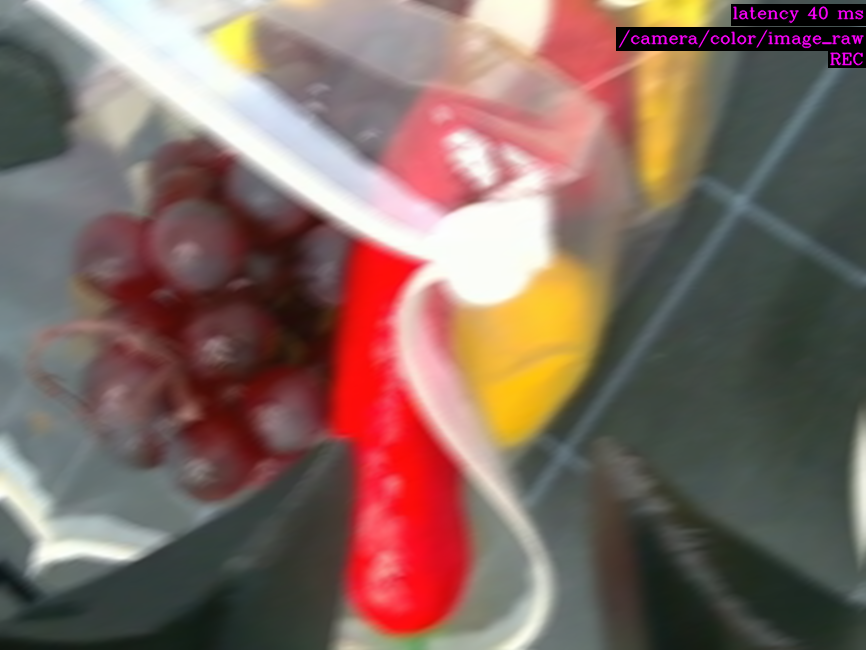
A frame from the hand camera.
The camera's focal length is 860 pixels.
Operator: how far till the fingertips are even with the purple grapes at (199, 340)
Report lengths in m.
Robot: 0.039 m
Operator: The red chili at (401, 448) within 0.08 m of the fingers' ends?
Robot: yep
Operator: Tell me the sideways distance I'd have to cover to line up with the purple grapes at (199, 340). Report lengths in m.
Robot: left by 0.059 m
